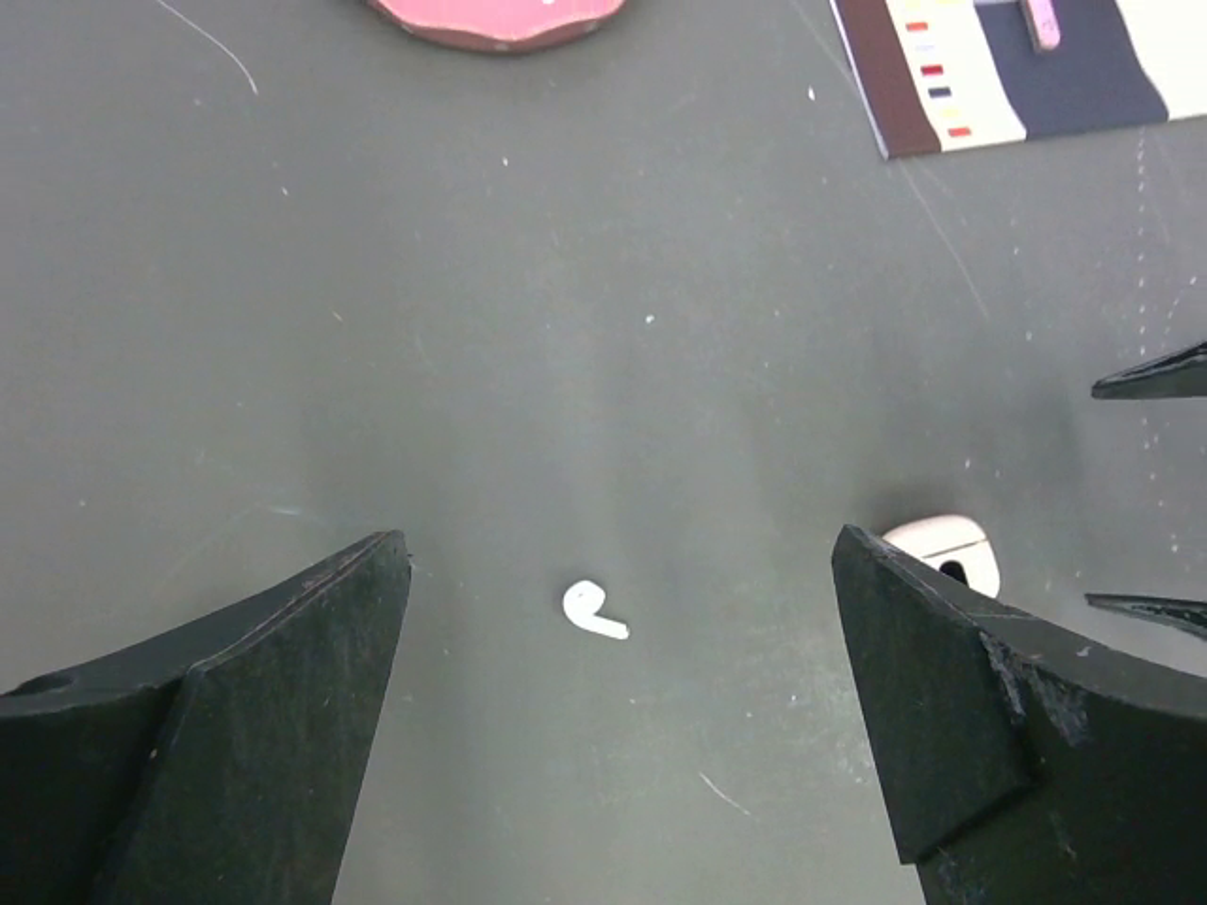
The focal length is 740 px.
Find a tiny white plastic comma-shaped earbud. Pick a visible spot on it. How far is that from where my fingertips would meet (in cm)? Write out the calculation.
Where the fingertips would meet: pixel (617, 548), depth ≈ 14.9 cm
Tiny white plastic comma-shaped earbud: pixel (585, 598), depth ≈ 31.3 cm
Ahead = object depth - fingertip depth = 31.3 - 14.9 = 16.4 cm
Right of the fingertips ≈ -1.3 cm
Down from the fingertips ≈ 4.2 cm
Distance = √(ahead² + right² + down²) = √(16.4² + (-1.3)² + 4.2²) = 17.0 cm
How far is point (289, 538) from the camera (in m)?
0.312
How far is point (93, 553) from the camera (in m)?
0.302
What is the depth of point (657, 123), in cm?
37.6
